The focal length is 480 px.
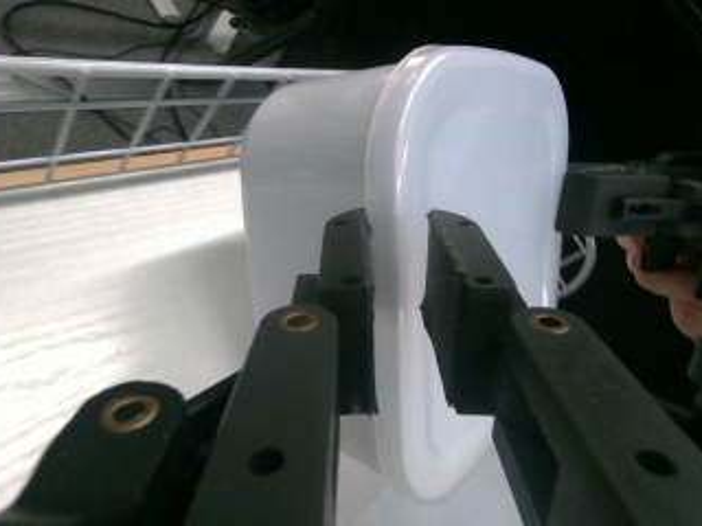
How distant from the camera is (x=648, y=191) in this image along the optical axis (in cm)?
18.3

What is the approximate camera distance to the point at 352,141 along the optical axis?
0.430 ft

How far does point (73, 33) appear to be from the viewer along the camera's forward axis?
3.970ft

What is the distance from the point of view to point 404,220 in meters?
0.12

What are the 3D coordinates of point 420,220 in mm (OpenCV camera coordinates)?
(19, -11, 126)

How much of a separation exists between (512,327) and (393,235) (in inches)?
2.15

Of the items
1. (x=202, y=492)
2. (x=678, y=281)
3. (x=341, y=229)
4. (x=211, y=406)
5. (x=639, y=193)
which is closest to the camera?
(x=202, y=492)

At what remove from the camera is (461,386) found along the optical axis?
0.277 ft

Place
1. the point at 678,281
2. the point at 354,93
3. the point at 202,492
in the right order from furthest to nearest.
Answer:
the point at 678,281, the point at 354,93, the point at 202,492

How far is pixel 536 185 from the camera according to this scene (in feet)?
0.63

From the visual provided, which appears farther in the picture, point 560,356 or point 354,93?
point 354,93

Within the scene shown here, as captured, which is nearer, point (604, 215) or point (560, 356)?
point (560, 356)

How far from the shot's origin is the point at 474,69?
14.3 cm

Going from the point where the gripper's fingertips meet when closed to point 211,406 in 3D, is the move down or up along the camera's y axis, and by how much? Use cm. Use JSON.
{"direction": "down", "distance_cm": 2.5}

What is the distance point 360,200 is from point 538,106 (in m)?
0.09

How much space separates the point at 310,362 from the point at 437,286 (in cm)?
4.0

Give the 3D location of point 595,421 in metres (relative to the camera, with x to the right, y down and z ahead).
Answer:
(0.028, 0.018, 0.053)

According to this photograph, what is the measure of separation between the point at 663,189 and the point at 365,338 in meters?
0.16

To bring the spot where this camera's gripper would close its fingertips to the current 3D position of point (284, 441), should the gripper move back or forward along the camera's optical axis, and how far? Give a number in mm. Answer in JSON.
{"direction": "back", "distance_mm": 54}

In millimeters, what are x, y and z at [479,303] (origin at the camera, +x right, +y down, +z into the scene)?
(21, 7, 79)

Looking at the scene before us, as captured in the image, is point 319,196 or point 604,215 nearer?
point 319,196

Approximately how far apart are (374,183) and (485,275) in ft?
0.16

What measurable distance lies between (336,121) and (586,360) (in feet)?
0.32

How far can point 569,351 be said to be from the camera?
6.6 cm

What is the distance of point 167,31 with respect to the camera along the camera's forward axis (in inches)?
55.46

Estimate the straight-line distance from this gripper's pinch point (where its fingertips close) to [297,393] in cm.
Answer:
5.4

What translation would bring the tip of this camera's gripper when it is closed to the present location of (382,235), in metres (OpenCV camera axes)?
(0.000, -0.003, 0.017)
